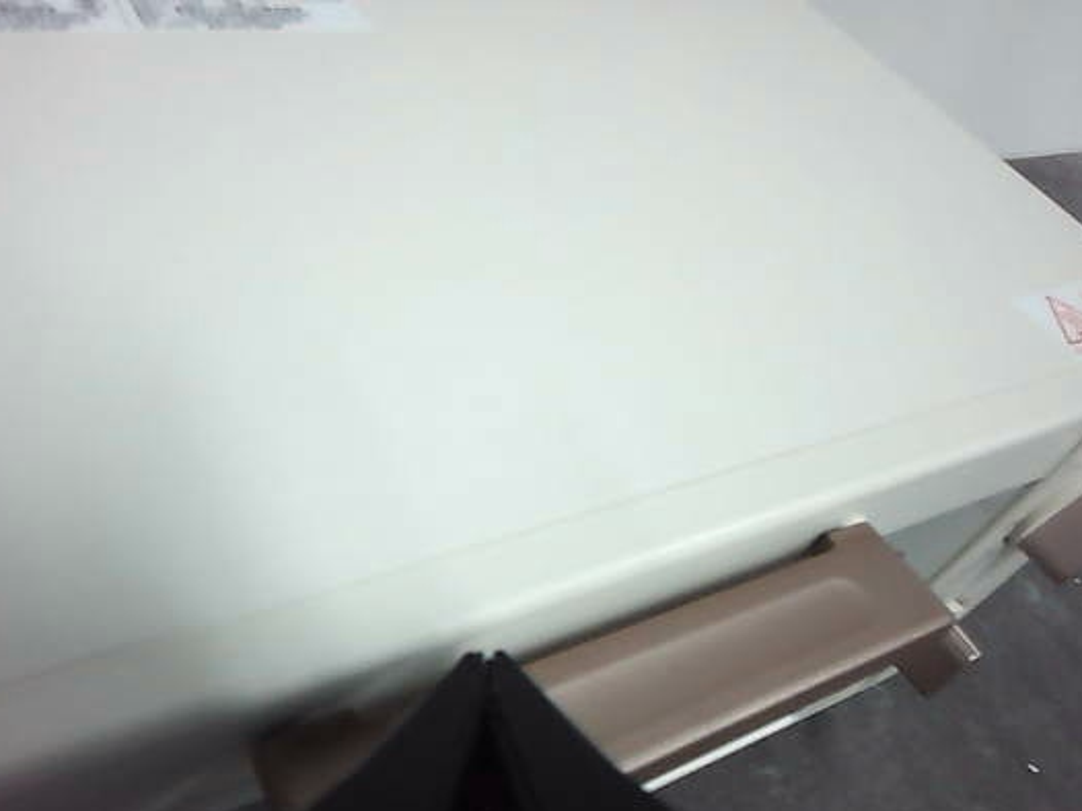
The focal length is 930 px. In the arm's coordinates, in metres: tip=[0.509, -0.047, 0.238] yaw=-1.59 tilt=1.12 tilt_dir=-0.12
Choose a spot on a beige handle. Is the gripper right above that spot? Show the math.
Beige handle: at (671, 684)
Going straight down, the gripper lands at: (470, 775)
Error right in the image ≈ 0.039 m
Error up in the image ≈ 0.026 m
Image right, in the arm's axes = (cos(yaw), sin(yaw)) = (cos(-1.59), sin(-1.59)) = (-0.019, -1.000)
Image up, in the arm's axes = (-sin(yaw), cos(yaw)) = (1.000, -0.019)
Move = error right × image right + error up × image up = 0.039 × (-0.019, -1.000) + 0.026 × (1.000, -0.019) = (0.025, -0.039) m
New position = tip + move = (0.509, -0.047) + (0.025, -0.039) = (0.534, -0.086) m
Length of the move = √(0.025² + (-0.039)²) = 0.046 m
Lined up (within 0.02 m)? 0.046 ≥ 0.02, so no
